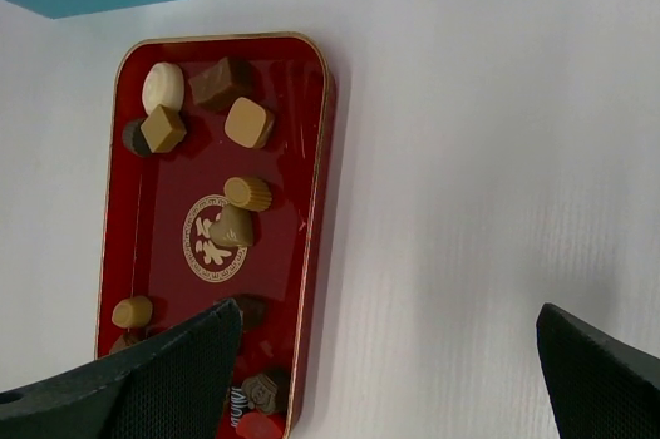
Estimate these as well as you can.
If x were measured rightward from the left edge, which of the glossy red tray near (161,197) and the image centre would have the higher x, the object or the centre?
The centre
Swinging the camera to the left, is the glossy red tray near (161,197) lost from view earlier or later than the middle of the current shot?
Later
